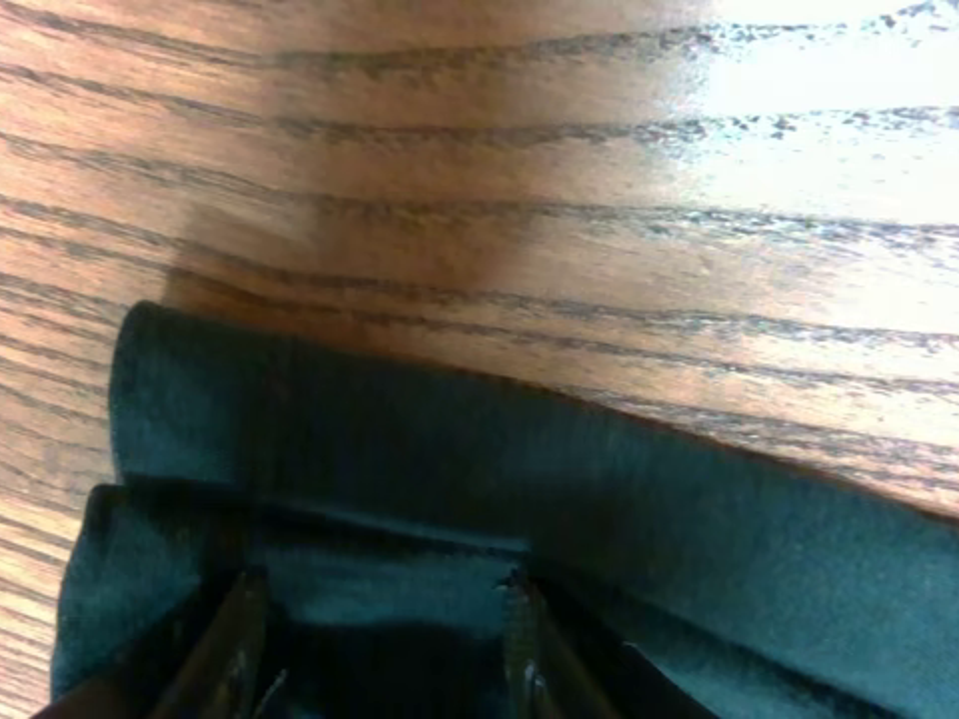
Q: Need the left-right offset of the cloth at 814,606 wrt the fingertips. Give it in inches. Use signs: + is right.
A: +2.2
